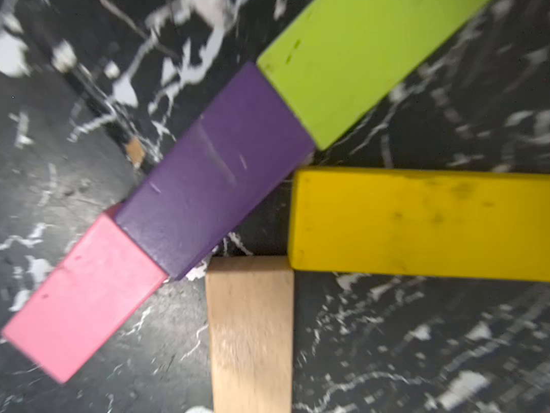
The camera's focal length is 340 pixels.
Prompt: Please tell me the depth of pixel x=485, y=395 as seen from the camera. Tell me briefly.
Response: 142 mm from the camera.

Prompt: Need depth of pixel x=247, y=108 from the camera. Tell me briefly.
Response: Maybe 100 mm.

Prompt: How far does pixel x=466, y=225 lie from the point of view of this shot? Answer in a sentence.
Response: I'd say 111 mm.

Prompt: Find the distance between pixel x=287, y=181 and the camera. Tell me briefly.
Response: Looks like 119 mm.

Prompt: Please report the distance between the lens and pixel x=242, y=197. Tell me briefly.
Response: Estimated at 105 mm.

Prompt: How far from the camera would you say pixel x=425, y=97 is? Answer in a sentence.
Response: It's about 116 mm away.

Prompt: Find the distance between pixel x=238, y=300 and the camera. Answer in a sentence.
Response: I'd say 113 mm.

